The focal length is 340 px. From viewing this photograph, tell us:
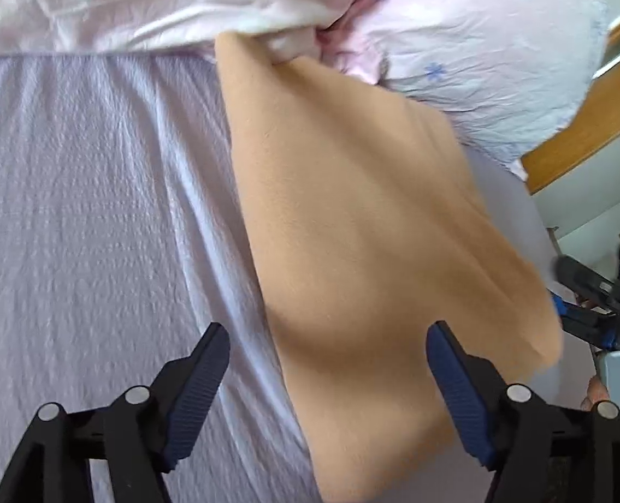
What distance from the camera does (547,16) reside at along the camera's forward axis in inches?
8.95

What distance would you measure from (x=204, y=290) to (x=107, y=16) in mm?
170

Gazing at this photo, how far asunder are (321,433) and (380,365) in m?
0.042

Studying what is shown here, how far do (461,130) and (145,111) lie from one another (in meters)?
0.412

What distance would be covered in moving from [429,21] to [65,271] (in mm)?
323

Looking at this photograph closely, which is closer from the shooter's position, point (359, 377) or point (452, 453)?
point (359, 377)

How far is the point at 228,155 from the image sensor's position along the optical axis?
18.0 centimetres

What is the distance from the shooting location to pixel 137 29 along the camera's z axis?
0.508ft

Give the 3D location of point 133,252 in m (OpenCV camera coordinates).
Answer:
(-0.073, 0.001, 0.126)

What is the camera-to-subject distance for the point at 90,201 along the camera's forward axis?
0.404ft

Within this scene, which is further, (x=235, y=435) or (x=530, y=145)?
(x=530, y=145)

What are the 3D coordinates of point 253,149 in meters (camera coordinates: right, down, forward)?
(-0.029, -0.052, 0.166)

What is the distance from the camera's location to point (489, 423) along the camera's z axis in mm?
65

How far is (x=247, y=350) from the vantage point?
0.137 metres

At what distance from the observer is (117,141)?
14.3 cm

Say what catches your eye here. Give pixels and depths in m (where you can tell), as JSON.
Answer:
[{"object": "bed", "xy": [58, 215], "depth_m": 0.111}, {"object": "tan garment", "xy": [375, 237]}]

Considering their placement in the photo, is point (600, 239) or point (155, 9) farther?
point (600, 239)

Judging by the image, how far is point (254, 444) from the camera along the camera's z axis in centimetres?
12.1
